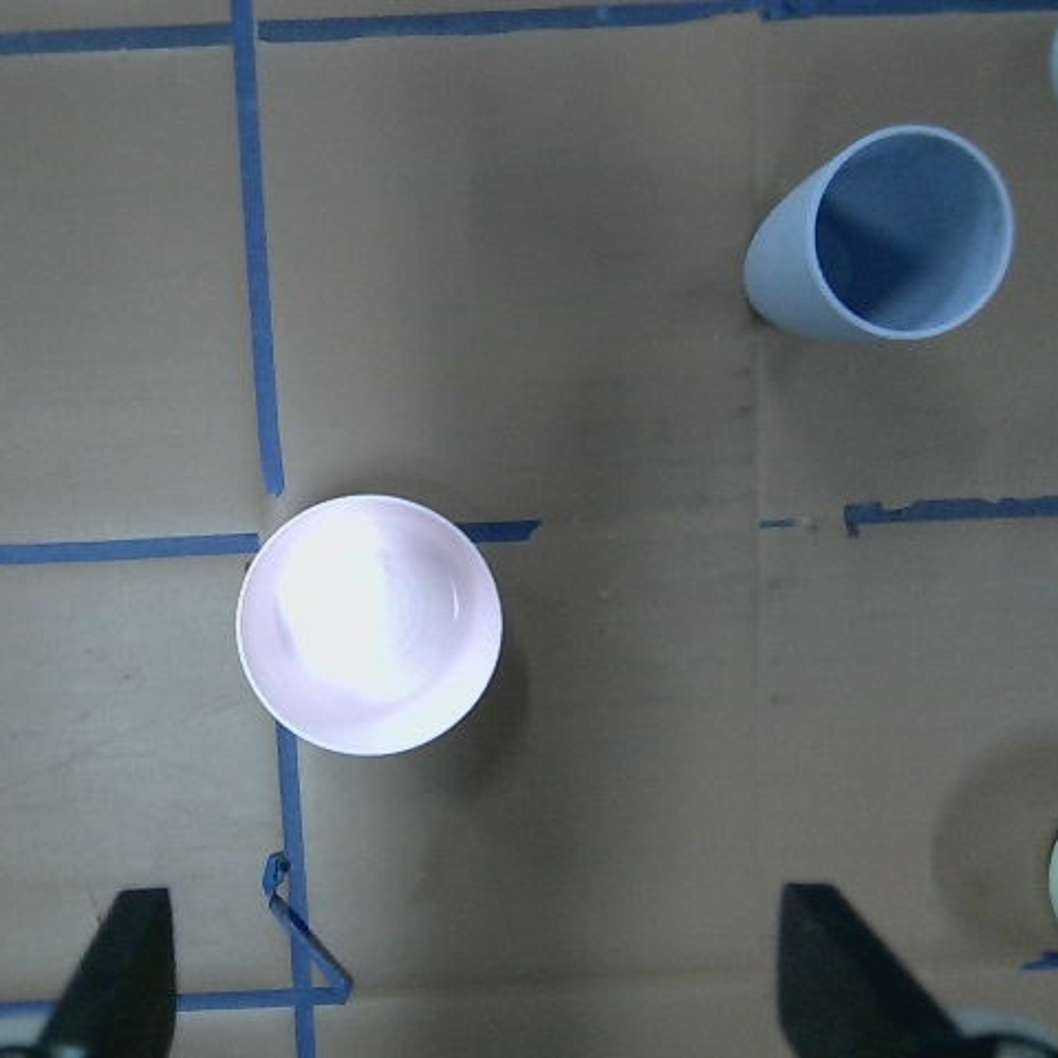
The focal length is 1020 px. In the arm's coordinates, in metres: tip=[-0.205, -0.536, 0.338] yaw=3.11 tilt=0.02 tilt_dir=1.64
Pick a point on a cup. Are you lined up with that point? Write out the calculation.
Cup: at (889, 243)
Going straight down, the gripper lands at: (428, 569)
Gap right in the image ≈ 0.203 m
Gap up in the image ≈ 0.147 m
Image right, in the arm's axes = (cos(yaw), sin(yaw)) = (cos(3.11), sin(3.11)) = (-1.000, 0.032)
Image up, in the arm's axes = (-sin(yaw), cos(yaw)) = (-0.032, -1.000)
Move = gap right × image right + gap up × image up = 0.203 × (-1.000, 0.032) + 0.147 × (-0.032, -1.000) = (-0.208, -0.141) m
New position = tip + move = (-0.205, -0.536) + (-0.208, -0.141) = (-0.413, -0.677) m
Distance to move = √((-0.208)² + (-0.141)²) = 0.251 m
Lined up (within 0.02 m)? 0.251 ≥ 0.02, so no
